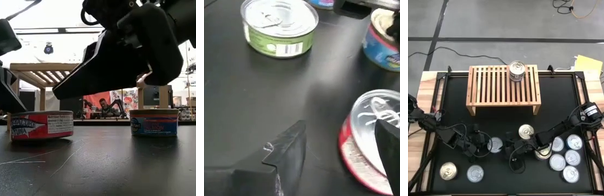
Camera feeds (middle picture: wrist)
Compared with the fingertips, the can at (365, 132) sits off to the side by 1.9 centimeters right.
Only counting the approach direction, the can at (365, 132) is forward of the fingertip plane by 2.9 centimeters.
